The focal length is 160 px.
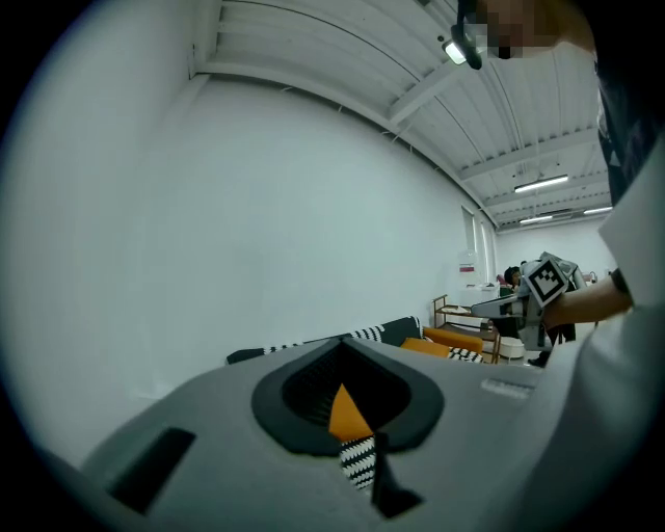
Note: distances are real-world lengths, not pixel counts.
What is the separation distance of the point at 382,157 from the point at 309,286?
57.66 inches

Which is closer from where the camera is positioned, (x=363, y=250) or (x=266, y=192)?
(x=266, y=192)

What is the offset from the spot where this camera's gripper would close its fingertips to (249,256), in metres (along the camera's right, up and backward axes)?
(-0.492, 0.087, -0.717)

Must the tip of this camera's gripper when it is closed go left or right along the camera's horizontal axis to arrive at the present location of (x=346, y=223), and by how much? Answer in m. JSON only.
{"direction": "right", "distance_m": 0.078}

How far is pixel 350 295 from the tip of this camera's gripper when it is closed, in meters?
1.04

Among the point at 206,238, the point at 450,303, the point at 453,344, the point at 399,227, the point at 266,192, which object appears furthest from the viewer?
the point at 450,303

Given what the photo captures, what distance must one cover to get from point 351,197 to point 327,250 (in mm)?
484

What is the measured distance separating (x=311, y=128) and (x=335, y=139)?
225 millimetres

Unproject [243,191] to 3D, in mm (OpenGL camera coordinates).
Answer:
(-549, 424, -818)

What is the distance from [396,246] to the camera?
1.38 meters

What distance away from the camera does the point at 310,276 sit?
0.99 meters

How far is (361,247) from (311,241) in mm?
401

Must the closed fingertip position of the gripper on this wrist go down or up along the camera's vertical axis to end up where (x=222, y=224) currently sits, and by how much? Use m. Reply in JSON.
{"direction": "up", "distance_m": 0.263}

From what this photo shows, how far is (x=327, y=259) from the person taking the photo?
105.5 centimetres

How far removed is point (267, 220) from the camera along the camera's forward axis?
88.3 cm

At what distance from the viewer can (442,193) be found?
1.97 metres

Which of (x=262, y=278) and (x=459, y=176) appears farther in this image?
(x=459, y=176)

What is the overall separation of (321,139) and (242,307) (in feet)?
4.44

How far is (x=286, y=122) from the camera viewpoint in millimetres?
952

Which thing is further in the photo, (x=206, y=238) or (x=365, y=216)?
(x=365, y=216)

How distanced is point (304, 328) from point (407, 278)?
3.451ft

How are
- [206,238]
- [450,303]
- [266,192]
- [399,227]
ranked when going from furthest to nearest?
1. [450,303]
2. [399,227]
3. [266,192]
4. [206,238]

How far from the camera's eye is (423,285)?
61.09 inches

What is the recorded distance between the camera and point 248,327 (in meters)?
0.79

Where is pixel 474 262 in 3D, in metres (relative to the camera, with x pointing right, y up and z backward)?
(1.718, -0.005, -1.556)

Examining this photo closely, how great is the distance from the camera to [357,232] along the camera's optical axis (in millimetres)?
1187

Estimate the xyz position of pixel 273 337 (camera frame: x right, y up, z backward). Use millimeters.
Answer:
(-367, -453, -853)
